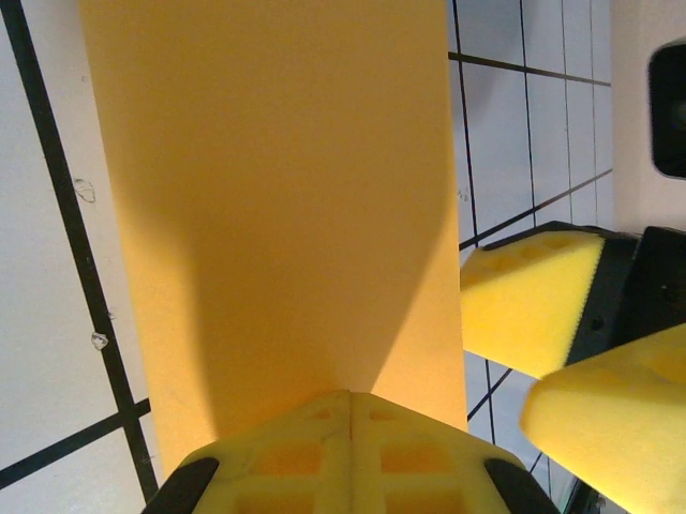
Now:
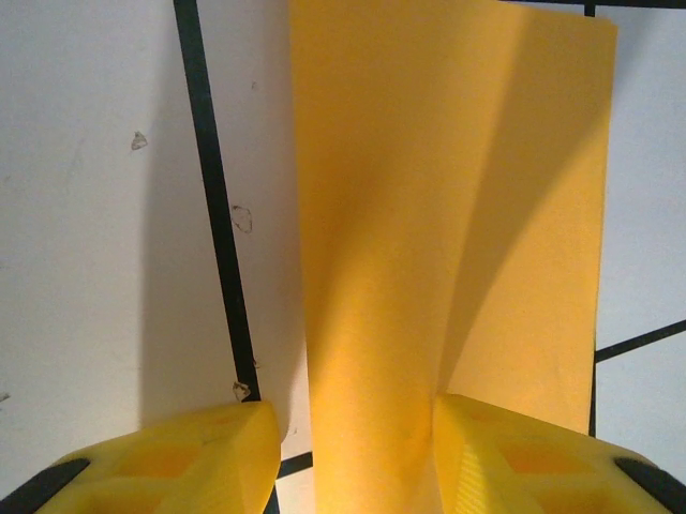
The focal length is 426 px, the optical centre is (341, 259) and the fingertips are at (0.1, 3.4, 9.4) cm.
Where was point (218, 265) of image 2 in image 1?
[65, 225]
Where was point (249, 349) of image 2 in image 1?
[103, 303]
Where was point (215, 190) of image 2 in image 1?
[56, 160]
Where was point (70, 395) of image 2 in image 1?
out of view
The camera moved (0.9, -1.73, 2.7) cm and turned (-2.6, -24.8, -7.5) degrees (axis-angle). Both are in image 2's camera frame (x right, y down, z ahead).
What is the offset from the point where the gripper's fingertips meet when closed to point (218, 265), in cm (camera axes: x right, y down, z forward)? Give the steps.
In image 1: (65, 225)
Lens distortion: small
Corrected for the turn = (65, 225) rotated by (2.6, 24.8, 7.5) degrees = (286, 192)
Parallax in y = 192 - 265 = -73 px
Pixels from centre = 192 - 259 = -67 px
Depth = (focal length * move down - pixels from centre * move ahead) / parallax = (426 * (-1.73) - (-67) * 2.7) / (-73) = (-736.98 - (-180.9)) / (-73) = -556.08 / (-73) = 7.6 cm
Right of the camera = (x - centre x) * depth / focal length = (218 - 341) * 7.6 / 426 = -2.2 cm
Down from the camera = (y - centre y) * depth / focal length = (265 - 259) * 7.6 / 426 = 0.1 cm
Offset = (right, down, depth) - fingertips = (-2.2, 0.1, 7.6) - (0.1, 3.4, 9.4) = (-2.3, -3.3, -1.8) cm
Between the fingers? no
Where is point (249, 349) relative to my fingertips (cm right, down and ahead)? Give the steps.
In image 1: (103, 303)
Lens distortion: small
Corrected for the turn = (103, 303) rotated by (2.6, 24.8, 7.5) degrees = (306, 263)
Parallax in y = 263 - 349 = -86 px
Pixels from centre = 263 - 259 = 4 px
Depth = (focal length * move down - pixels from centre * move ahead) / parallax = (426 * (-1.73) - 4 * 2.7) / (-86) = (-736.98 - 10.8) / (-86) = -747.78 / (-86) = 8.7 cm
Right of the camera = (x - centre x) * depth / focal length = (249 - 341) * 8.7 / 426 = -1.9 cm
Down from the camera = (y - centre y) * depth / focal length = (349 - 259) * 8.7 / 426 = 1.8 cm
Offset = (right, down, depth) - fingertips = (-1.9, 1.8, 8.7) - (0.1, 3.4, 9.4) = (-2.0, -1.6, -0.7) cm
Between the fingers? maybe
